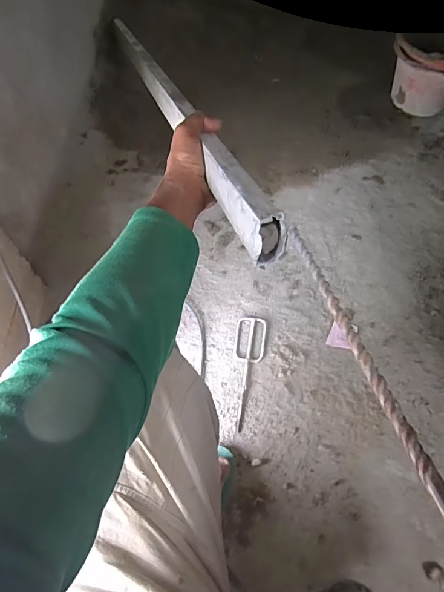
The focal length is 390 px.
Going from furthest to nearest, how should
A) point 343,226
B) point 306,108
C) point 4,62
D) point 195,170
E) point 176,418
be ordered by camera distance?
point 306,108 → point 343,226 → point 4,62 → point 195,170 → point 176,418

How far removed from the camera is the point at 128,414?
259 mm

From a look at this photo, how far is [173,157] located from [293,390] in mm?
521

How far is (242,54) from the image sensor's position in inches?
54.52

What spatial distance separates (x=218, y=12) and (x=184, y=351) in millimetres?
1445

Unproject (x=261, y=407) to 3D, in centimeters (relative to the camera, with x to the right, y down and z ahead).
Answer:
(7.8, 21.9, 77.1)

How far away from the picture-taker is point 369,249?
956mm

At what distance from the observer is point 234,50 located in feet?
4.597

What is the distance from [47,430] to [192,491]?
0.765ft

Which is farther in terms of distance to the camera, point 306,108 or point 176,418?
point 306,108

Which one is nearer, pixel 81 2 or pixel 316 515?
pixel 316 515

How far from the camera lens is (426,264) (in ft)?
3.062

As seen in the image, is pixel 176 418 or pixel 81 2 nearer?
pixel 176 418

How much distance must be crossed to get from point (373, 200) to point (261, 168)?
312 millimetres

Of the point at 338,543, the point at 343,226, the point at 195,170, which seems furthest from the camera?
the point at 343,226

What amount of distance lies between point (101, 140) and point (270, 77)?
0.596 meters

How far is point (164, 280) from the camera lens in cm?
35.3

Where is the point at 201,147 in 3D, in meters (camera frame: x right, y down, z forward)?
(-0.025, -0.180, 0.474)

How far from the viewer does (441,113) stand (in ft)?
3.928

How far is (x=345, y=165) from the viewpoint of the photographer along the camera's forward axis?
1087 mm

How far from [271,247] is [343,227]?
68.9 centimetres

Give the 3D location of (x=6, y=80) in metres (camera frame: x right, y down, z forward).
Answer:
(-0.439, -0.440, 0.797)

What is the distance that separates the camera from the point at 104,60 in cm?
136.2
